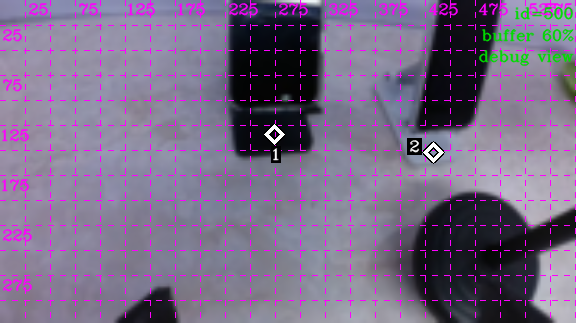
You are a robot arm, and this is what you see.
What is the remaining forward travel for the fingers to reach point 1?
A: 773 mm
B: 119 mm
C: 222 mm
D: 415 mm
C
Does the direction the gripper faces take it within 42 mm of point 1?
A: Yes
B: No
B
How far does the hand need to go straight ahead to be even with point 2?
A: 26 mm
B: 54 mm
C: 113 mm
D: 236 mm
D
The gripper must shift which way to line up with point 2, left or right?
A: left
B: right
B
